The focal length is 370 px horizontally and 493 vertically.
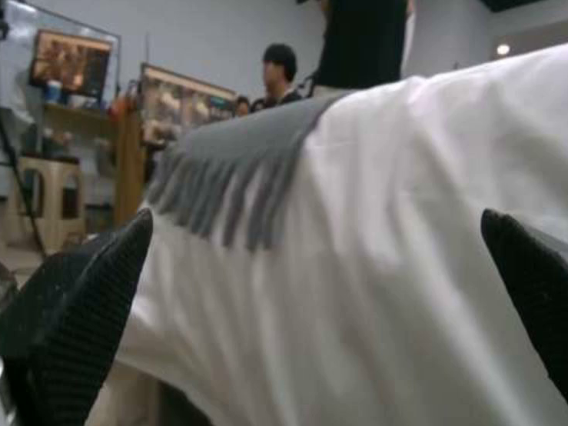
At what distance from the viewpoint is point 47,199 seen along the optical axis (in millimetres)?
2239

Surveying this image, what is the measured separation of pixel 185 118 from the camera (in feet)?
7.122

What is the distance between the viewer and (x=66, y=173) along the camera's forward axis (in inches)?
91.45

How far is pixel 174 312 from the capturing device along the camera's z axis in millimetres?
513

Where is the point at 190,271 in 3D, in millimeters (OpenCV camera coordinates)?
(-123, 58, 493)

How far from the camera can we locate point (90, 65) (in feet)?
9.266

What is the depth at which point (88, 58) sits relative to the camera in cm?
282.1

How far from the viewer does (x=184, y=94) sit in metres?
2.191

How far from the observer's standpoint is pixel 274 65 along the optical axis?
8.462 feet

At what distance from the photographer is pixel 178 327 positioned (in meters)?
0.500

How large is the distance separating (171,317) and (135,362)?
13.5cm

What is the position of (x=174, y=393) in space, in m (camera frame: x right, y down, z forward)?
(-0.195, 0.240, 0.665)

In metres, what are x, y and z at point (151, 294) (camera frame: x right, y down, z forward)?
(-0.203, 0.093, 0.575)

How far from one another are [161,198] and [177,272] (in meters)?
0.126
